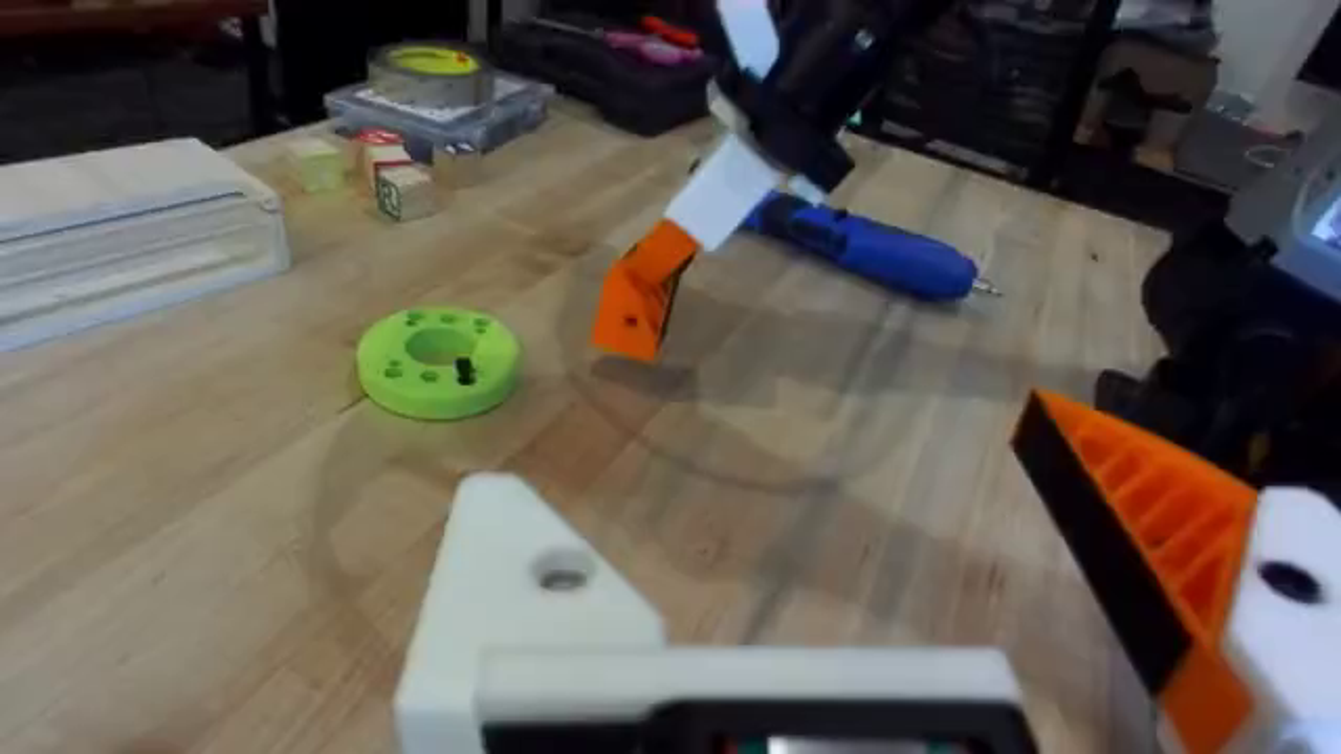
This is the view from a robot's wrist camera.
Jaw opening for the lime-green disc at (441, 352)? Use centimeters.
Roughly 8.6 cm.
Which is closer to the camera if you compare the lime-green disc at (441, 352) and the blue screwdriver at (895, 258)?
Closer: the lime-green disc
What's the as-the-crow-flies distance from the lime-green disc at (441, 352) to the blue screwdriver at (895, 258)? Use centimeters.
Roughly 35.2 cm.
